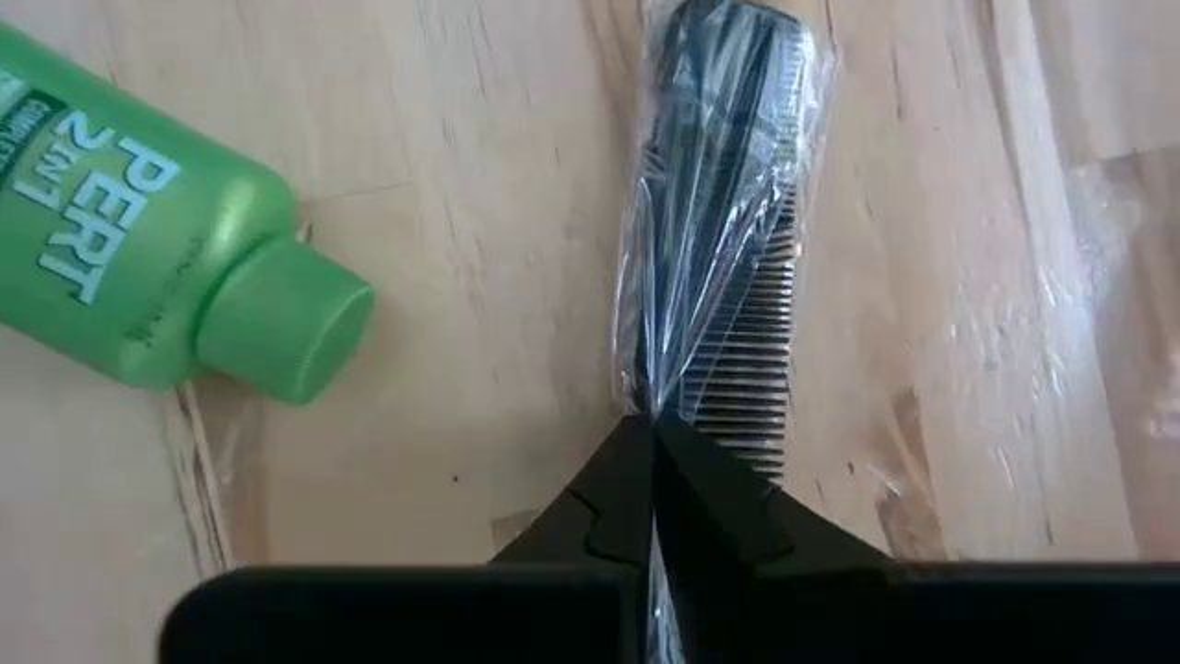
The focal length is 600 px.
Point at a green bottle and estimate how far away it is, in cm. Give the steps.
Position in the image: (150, 240)
Edges: (83, 360), (205, 137)
Size in pixels = √((205 - 83)² + (360 - 137)²) = 254 px
True size ≈ 3.3 cm
Distance from the camera = focal length · true size / size in pixels = 600 · 3.3 / 254 = 7.8 cm
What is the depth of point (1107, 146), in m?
0.12
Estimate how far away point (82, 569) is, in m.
0.10
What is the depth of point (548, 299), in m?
0.11
